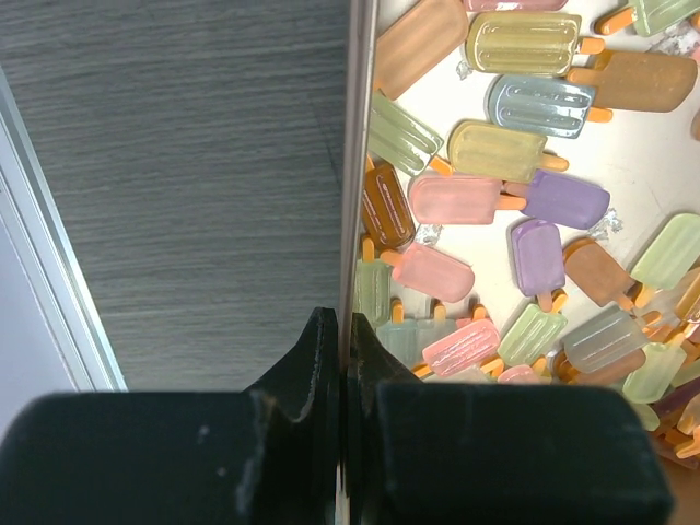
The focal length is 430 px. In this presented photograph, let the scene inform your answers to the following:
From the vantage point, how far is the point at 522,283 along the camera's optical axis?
0.160 metres

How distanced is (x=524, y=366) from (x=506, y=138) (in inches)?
3.65

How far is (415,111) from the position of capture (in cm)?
13.7

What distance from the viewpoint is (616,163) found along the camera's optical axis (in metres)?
0.143

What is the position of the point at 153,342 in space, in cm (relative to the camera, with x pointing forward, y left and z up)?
(19.9, 9.2, -3.6)

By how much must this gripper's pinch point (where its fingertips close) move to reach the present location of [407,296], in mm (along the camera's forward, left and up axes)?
(14, -25, 6)

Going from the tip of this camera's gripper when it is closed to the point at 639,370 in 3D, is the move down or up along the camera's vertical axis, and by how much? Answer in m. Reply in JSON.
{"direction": "down", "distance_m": 0.025}

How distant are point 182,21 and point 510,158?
118 mm

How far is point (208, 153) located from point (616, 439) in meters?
0.158

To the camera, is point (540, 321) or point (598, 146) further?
point (540, 321)

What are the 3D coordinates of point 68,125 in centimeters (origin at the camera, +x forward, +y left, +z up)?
(15.9, 10.6, 5.2)

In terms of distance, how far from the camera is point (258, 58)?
0.478ft

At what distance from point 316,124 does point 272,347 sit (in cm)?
10.0

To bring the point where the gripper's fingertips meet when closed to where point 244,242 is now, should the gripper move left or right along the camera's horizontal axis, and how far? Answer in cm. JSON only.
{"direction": "left", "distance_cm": 4.0}

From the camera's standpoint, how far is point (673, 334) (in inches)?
6.62

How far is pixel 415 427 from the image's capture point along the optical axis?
0.103 ft

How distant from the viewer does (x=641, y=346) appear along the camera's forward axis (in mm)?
170

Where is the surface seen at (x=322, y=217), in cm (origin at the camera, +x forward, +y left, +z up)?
(16.9, 1.1, 1.9)

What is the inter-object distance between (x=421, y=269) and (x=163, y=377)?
0.453 feet

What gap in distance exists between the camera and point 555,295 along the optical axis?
0.161 metres

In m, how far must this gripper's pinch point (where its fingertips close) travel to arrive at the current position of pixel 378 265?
0.024

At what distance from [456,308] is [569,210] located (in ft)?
0.174

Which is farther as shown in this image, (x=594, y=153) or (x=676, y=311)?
(x=676, y=311)

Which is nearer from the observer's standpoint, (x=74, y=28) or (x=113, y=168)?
(x=74, y=28)

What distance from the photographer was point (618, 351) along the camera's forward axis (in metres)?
0.171
